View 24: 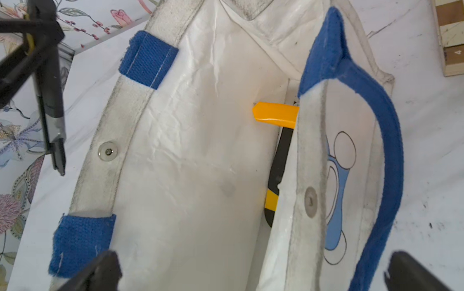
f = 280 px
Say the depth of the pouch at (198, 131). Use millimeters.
291 mm.
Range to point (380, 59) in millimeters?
Looks like 339 mm.
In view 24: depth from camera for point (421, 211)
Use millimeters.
I'd estimate 284 mm.
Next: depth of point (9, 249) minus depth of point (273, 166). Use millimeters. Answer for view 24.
Just about 408 mm.
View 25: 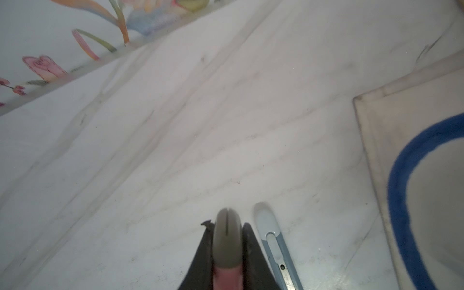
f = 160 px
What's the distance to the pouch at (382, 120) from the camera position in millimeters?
203 mm from the camera.
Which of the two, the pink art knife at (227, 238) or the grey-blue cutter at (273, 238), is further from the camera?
The grey-blue cutter, by depth.
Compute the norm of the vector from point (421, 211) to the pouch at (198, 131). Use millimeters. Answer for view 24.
roughly 245 mm
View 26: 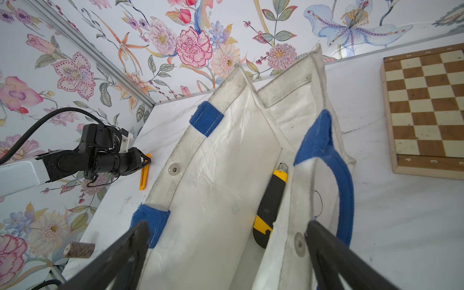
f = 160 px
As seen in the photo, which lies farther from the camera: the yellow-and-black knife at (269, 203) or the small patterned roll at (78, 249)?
The more distant is the small patterned roll.
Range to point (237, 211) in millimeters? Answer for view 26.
Point (237, 211) sits about 298 mm away.
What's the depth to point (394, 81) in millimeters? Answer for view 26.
It's about 320 mm away.
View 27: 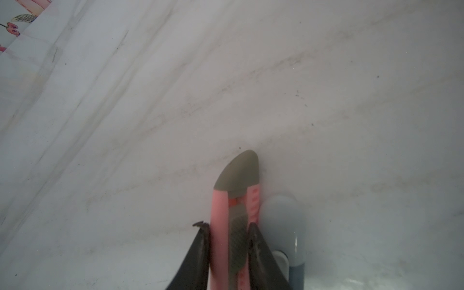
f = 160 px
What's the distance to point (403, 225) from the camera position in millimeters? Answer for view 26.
It's 242 mm away.
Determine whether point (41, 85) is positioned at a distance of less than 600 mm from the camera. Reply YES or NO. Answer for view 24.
YES
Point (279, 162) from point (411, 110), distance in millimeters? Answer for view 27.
Around 73 mm, point to point.
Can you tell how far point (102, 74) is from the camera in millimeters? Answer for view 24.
Estimated at 728 mm.
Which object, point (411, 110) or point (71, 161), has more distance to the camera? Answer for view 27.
Point (71, 161) is deeper.
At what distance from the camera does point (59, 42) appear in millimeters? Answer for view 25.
Roughly 283 mm.
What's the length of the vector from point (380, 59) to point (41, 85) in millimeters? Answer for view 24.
I'd say 379 mm.
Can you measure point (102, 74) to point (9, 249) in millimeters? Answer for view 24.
About 471 mm.
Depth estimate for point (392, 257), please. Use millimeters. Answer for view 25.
It's roughly 198 mm from the lens.
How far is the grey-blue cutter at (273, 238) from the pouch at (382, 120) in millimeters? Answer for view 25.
approx 198 mm
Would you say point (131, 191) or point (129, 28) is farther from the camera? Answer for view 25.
Point (129, 28), it's more distant.
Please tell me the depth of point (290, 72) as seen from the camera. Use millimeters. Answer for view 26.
Looks like 214 mm.
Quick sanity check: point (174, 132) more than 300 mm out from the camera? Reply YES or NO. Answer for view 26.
YES
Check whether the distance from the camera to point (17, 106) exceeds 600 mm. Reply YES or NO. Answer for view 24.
YES
